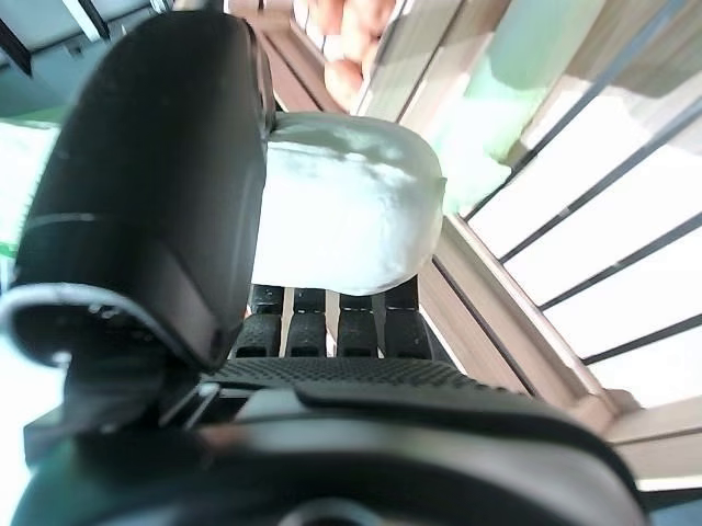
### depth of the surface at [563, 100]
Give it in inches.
Around 13.2 inches

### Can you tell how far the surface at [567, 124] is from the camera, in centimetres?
Around 33.8 centimetres

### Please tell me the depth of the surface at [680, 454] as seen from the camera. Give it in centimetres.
Around 23.3 centimetres

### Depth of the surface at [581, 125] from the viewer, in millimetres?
Around 328 millimetres

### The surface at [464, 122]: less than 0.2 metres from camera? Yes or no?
No

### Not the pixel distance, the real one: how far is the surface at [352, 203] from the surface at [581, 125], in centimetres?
Around 36.2 centimetres

